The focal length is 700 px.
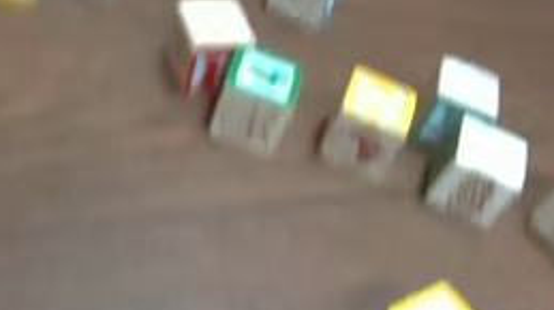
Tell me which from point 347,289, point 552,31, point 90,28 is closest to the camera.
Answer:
point 347,289

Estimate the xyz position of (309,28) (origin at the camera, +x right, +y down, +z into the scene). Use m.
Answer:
(0.016, -0.067, 0.380)

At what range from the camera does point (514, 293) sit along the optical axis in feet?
0.97

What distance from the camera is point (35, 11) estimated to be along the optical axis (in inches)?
12.67

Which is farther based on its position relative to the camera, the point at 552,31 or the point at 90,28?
the point at 552,31

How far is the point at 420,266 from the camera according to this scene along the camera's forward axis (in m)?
0.29

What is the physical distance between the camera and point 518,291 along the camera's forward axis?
0.30 meters

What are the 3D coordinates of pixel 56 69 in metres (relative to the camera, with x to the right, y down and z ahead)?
(-0.098, -0.038, 0.301)

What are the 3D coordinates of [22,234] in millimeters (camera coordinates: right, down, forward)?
(-91, 28, 239)

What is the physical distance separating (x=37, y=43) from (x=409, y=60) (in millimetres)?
196

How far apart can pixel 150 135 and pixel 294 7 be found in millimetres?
125

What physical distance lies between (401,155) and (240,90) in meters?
0.09

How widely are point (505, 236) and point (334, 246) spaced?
0.09 m

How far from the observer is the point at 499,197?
1.000 ft

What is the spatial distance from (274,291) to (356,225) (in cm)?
5.4

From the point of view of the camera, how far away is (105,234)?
0.25 meters

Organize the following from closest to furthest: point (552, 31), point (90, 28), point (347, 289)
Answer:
point (347, 289), point (90, 28), point (552, 31)

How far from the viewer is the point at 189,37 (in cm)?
30.0

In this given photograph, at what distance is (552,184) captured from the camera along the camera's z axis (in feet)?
1.16

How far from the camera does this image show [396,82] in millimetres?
372

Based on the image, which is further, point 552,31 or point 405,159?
point 552,31

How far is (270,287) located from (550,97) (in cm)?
22.9
